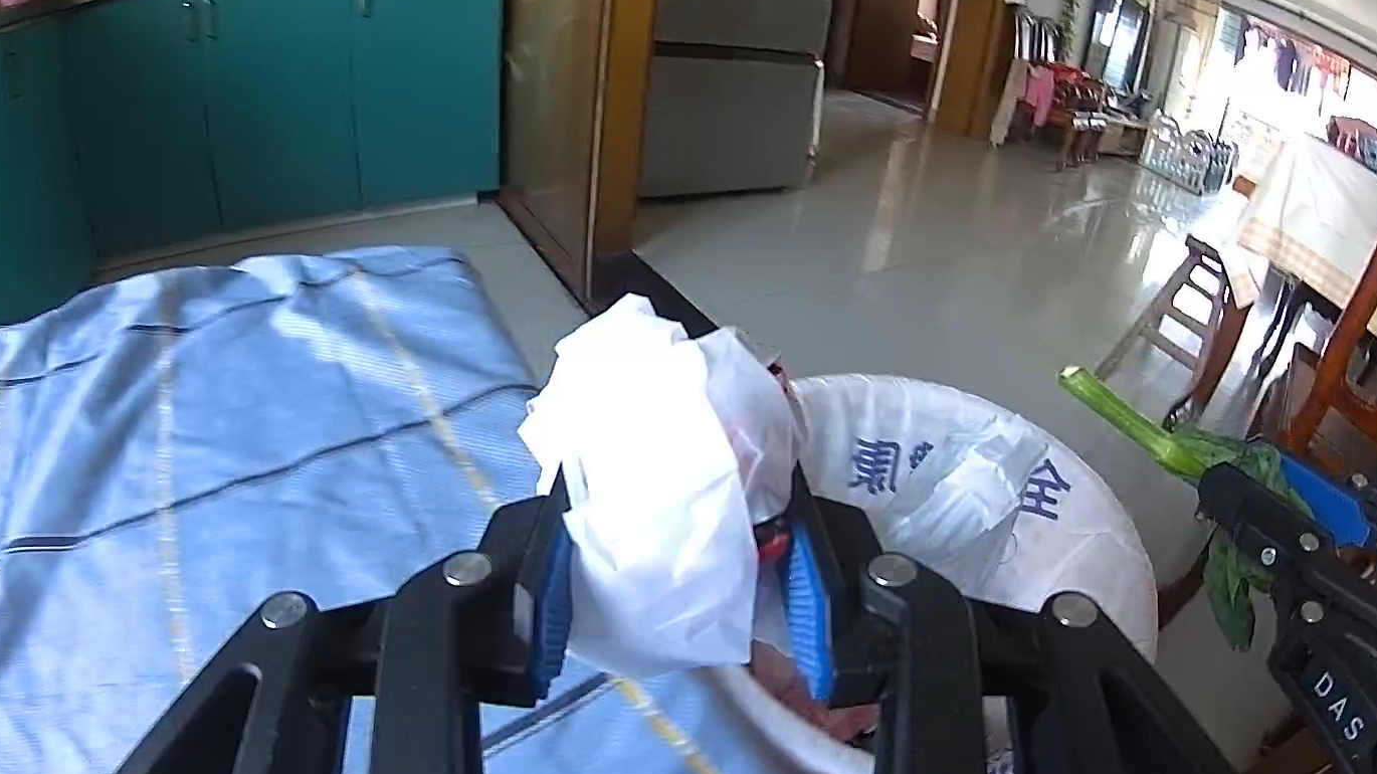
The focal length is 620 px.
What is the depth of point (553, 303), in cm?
137.1
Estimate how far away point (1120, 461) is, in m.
1.050
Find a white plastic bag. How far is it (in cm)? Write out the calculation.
Location: (669, 436)
Endpoints: (538, 462), (766, 519)
Size in the image = √((766 - 538)² + (519 - 462)²) = 235 px
Actual size ≈ 4.2 cm
Distance from the camera = focal length × actual size / size in the image = 620 × 4.2 / 235 = 11.1 cm
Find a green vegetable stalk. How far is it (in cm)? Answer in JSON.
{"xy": [1189, 450], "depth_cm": 13.9}
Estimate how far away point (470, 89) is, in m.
1.612
